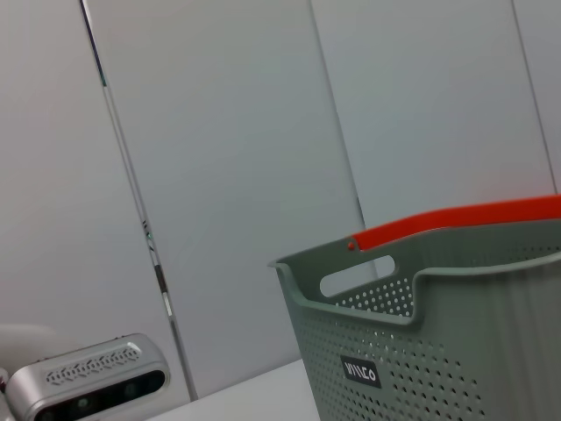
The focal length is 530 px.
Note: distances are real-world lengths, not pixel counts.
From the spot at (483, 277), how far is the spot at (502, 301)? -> 1.7 centimeters.
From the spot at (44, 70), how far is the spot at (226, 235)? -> 35.1 centimeters.
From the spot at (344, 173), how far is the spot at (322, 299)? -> 32.8 centimeters.
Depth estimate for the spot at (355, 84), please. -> 84.2 centimeters.
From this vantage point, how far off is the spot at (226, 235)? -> 83.5 centimeters.
